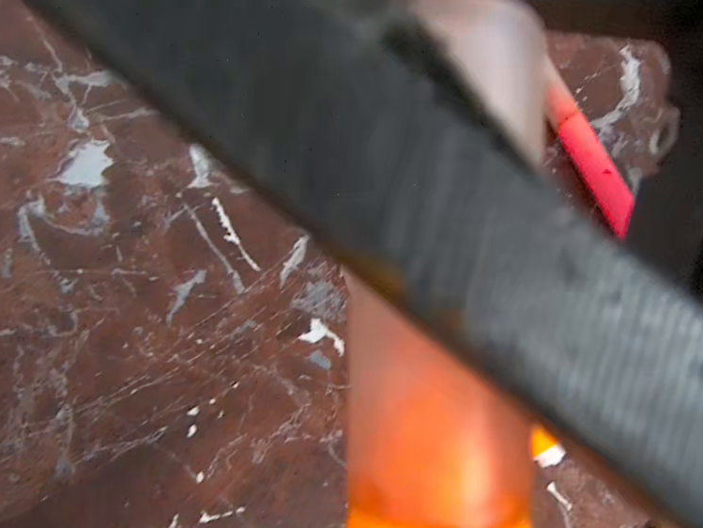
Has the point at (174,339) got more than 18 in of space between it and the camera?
Nope.

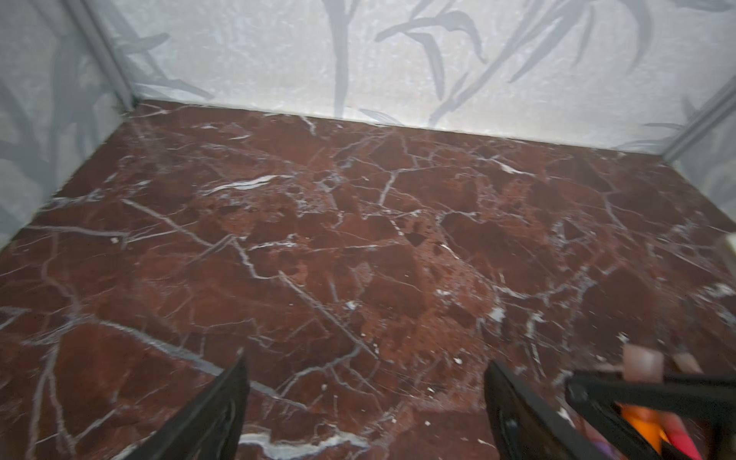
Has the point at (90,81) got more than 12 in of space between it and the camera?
Yep.

